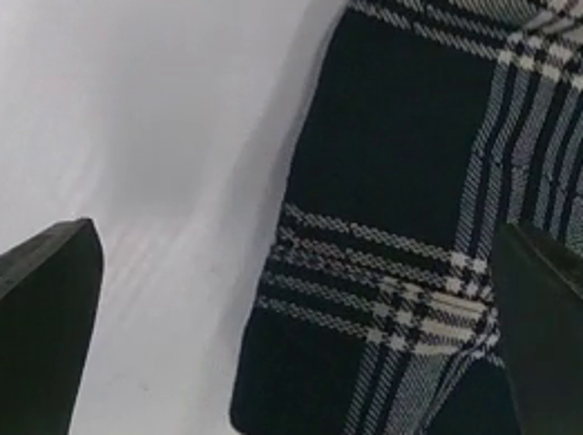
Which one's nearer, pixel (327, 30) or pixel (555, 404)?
pixel (555, 404)
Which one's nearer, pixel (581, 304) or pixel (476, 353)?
pixel (581, 304)
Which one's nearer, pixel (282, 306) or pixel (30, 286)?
pixel (30, 286)
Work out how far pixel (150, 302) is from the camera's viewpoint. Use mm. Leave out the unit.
219
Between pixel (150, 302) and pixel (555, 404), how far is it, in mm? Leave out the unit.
125
